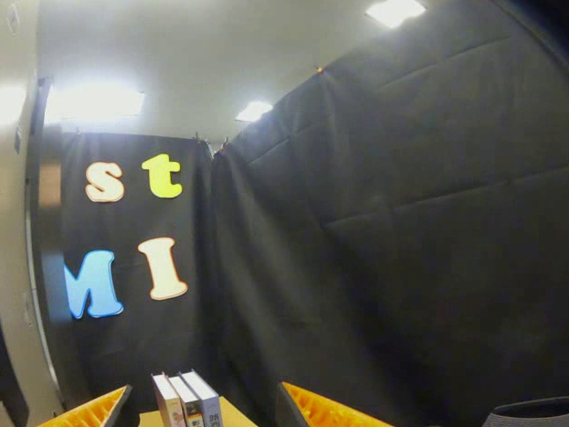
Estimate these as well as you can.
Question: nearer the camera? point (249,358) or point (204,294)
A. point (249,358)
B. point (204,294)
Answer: A

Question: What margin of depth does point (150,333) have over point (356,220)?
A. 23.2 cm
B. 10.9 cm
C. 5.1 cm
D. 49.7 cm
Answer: A

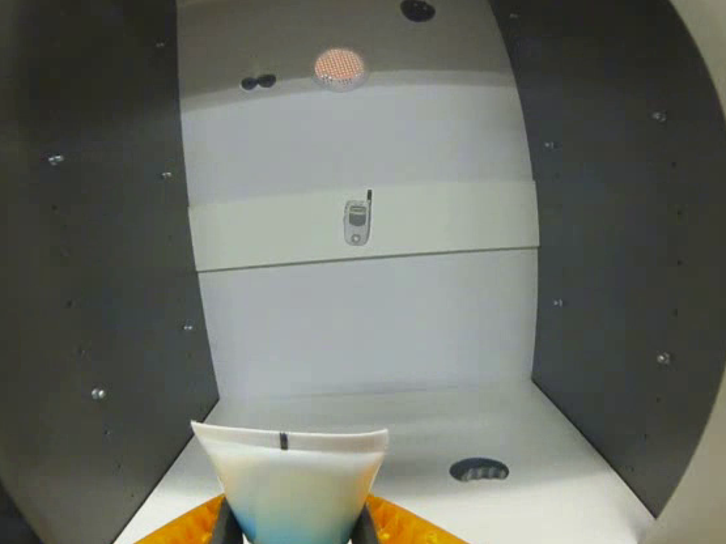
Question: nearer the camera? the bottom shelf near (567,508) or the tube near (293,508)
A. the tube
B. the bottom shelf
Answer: A

